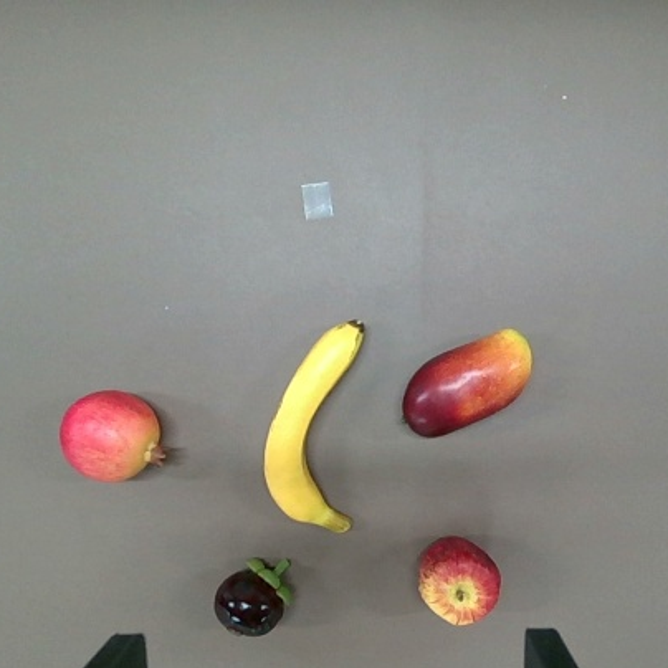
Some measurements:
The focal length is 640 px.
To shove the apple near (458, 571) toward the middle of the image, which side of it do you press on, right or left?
right
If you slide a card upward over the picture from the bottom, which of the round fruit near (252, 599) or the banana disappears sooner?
the round fruit
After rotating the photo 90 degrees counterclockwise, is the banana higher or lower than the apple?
lower
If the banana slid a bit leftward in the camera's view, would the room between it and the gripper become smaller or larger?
larger
